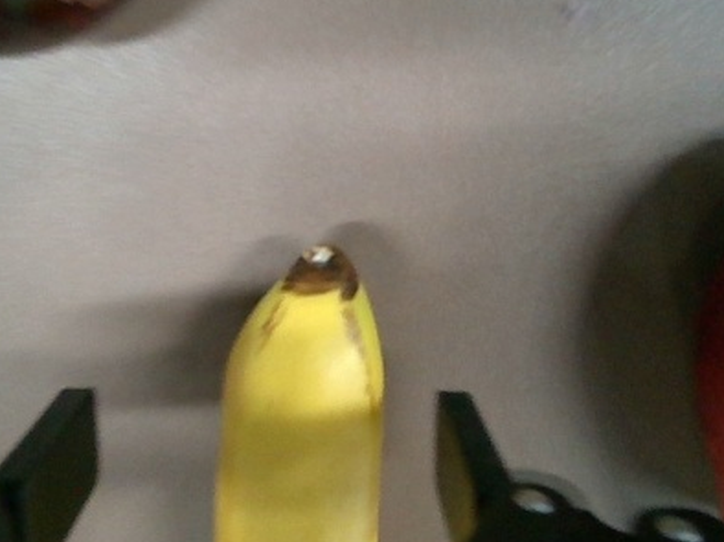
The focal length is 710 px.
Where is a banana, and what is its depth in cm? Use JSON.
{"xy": [296, 504], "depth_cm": 14.5}
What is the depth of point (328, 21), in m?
0.161
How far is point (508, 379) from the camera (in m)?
0.178
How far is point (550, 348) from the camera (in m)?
0.176
